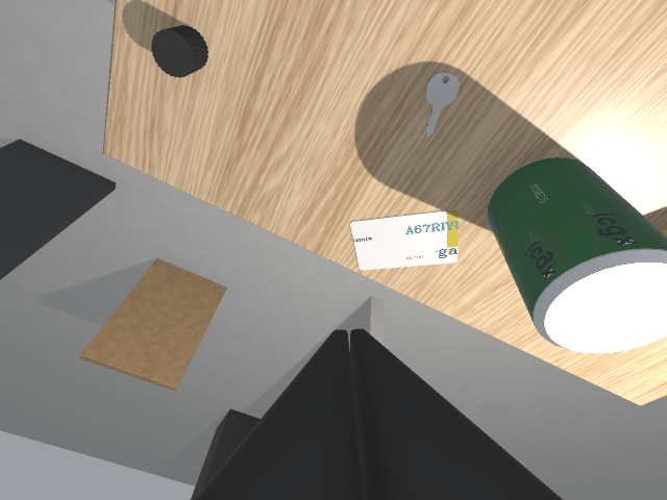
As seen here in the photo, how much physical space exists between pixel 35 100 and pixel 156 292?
2.715 feet

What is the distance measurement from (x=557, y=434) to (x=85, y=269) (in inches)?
117.51

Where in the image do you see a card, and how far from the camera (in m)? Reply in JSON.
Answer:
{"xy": [406, 240], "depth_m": 0.291}

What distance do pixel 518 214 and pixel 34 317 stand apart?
2.69m

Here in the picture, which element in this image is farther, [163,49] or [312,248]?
[312,248]

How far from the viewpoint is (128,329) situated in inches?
53.51

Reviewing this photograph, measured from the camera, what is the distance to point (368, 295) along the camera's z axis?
165.4cm

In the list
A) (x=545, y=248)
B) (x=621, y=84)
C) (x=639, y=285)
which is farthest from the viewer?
(x=621, y=84)

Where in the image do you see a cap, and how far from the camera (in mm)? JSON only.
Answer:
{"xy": [179, 50], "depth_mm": 200}

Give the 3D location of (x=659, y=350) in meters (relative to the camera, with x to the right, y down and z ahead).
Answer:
(0.323, 0.100, 0.341)

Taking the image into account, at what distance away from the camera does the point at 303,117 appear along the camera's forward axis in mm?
238

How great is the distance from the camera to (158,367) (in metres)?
1.32

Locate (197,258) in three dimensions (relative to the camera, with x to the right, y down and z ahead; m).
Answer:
(-0.641, 0.042, 1.626)

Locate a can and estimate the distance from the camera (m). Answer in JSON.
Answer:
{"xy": [581, 257], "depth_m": 0.164}

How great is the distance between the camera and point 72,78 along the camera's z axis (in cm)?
117.0

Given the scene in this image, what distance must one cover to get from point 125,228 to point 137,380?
1.39m

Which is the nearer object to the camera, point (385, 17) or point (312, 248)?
point (385, 17)

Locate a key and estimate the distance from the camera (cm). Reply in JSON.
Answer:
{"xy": [440, 96], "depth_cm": 21.8}

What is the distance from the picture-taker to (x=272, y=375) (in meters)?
2.18

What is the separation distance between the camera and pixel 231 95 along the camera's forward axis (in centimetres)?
23.4

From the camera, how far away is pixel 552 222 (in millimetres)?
189
